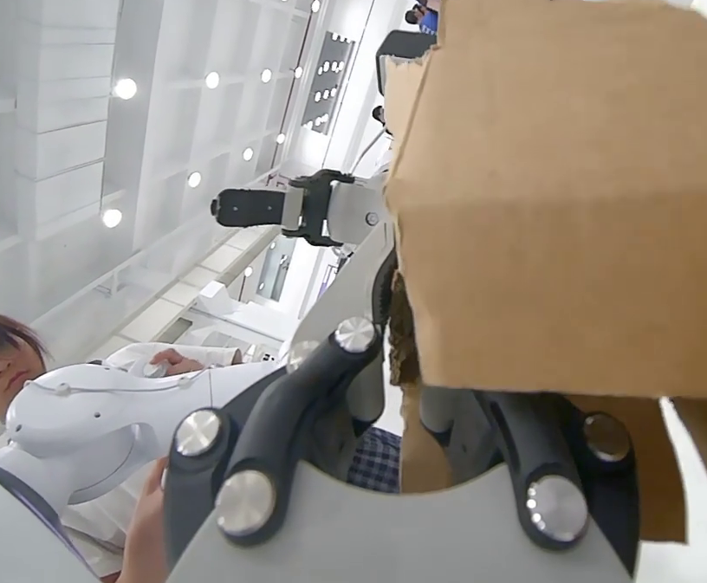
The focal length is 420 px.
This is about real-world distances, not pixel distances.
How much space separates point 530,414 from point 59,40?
4.688 metres

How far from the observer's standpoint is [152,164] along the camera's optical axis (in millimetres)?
4821

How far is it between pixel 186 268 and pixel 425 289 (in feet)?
21.017

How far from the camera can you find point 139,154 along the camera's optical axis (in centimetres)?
449.9

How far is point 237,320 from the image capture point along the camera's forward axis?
5569mm

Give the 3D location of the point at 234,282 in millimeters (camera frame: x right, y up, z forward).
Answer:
(-1708, 148, 6298)

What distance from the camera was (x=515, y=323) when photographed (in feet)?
0.223

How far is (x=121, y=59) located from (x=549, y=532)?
5.226 metres

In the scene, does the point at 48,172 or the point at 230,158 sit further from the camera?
the point at 230,158

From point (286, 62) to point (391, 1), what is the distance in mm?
1827

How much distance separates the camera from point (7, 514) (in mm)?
382

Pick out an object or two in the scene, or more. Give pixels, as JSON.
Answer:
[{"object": "carton", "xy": [641, 228]}]

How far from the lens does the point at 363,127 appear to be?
20.371 feet

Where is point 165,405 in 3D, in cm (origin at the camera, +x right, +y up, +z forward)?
(-20.7, -12.3, 51.3)

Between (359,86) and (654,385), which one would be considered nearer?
(654,385)

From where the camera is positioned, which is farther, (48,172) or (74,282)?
(74,282)

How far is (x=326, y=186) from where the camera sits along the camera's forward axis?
0.255 m

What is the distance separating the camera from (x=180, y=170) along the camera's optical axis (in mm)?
5240
